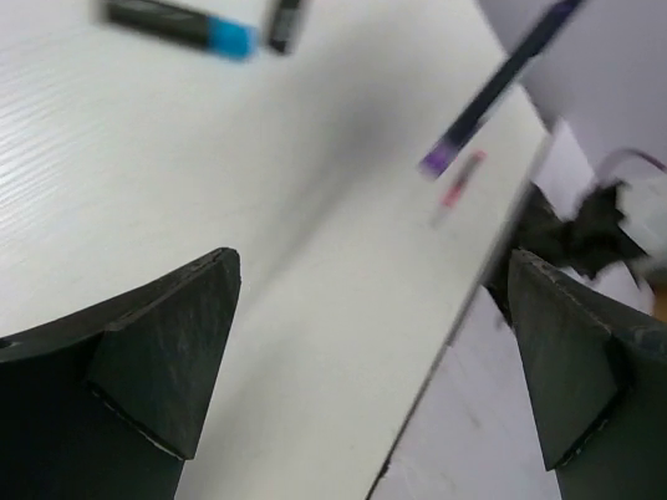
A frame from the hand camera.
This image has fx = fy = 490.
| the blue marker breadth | 25 millimeters |
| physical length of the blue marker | 106 millimeters |
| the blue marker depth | 343 millimeters |
